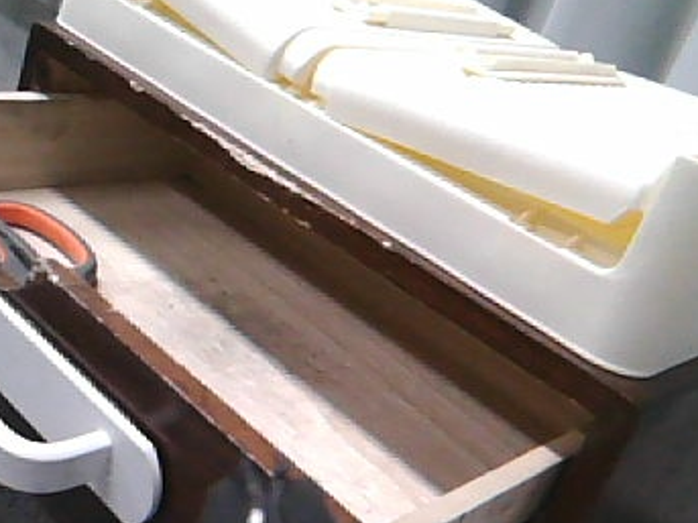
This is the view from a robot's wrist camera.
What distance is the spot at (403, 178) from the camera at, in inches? 14 in
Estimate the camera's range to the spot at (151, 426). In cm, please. 27 cm
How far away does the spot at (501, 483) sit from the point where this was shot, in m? 0.31 m
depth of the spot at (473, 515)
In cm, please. 30 cm
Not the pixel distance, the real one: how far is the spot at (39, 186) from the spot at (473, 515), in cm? 31 cm
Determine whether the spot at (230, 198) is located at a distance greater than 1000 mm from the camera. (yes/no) No
